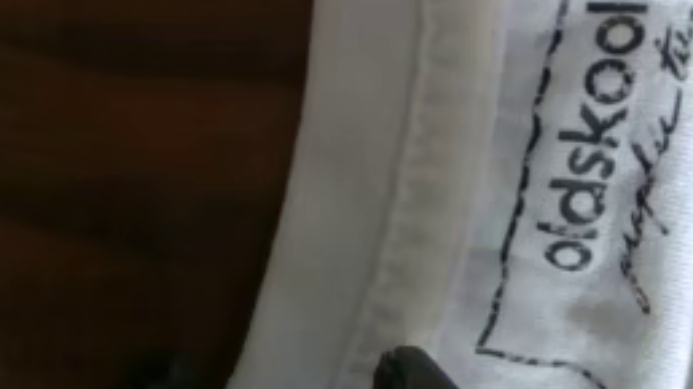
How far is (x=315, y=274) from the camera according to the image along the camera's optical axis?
0.099 meters

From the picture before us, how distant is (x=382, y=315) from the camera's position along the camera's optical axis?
0.101m

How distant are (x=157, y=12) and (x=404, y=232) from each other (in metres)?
0.036

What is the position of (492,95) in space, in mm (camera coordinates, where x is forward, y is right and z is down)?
(97, 16, -11)

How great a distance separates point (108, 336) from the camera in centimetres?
9.8

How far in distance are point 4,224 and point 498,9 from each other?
0.058m

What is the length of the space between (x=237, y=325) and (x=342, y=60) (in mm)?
32

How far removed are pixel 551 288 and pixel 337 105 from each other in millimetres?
32

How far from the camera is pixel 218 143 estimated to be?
97mm

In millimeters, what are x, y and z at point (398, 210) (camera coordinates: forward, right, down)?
(98, 6, 2)

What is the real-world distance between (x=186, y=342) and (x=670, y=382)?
54 millimetres

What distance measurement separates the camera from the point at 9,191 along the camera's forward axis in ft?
0.302

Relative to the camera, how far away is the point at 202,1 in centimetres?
9.3

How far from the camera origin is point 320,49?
9.6cm

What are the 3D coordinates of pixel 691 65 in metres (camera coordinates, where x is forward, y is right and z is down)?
(0.097, 0.037, -0.014)

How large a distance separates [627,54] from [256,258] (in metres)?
0.047

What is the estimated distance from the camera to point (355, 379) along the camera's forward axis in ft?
0.334

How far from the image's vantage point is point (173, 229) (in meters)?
0.097
